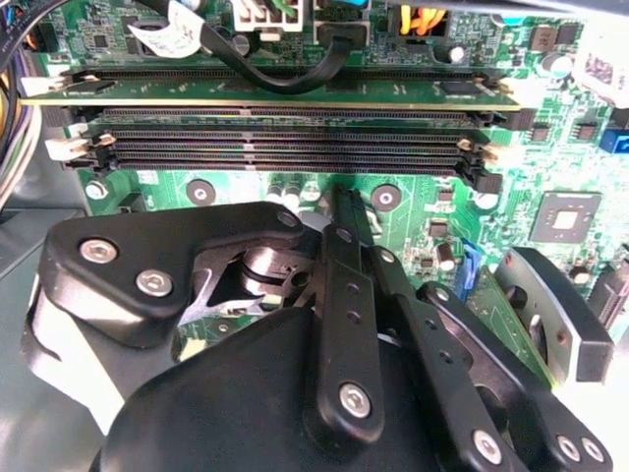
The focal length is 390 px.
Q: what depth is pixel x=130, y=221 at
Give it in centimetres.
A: 8.2 cm
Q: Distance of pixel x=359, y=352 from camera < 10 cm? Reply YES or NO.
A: YES
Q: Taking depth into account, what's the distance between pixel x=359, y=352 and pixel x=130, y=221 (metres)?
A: 0.054 m
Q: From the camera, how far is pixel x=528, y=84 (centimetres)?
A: 11.7 cm
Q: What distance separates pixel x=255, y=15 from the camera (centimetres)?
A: 10.4 cm
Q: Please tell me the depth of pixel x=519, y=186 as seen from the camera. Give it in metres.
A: 0.150 m
